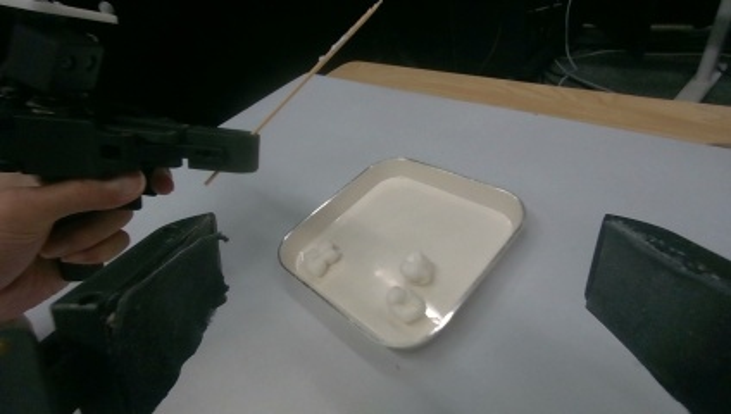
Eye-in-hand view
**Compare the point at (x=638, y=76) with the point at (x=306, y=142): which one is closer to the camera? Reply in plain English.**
That would be the point at (x=306, y=142).

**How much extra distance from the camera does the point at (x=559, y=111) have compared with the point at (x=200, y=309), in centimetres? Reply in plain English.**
33 centimetres more distance.

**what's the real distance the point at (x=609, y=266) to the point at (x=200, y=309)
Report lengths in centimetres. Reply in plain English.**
Estimated: 9 centimetres.

